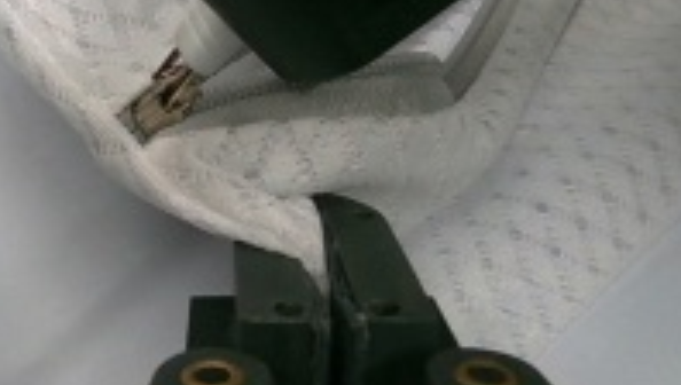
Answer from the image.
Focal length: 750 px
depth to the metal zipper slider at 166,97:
3.4 inches
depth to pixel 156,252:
4.4 inches
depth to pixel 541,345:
4.5 inches
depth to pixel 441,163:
4.2 inches
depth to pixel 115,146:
3.3 inches
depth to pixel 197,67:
3.4 inches
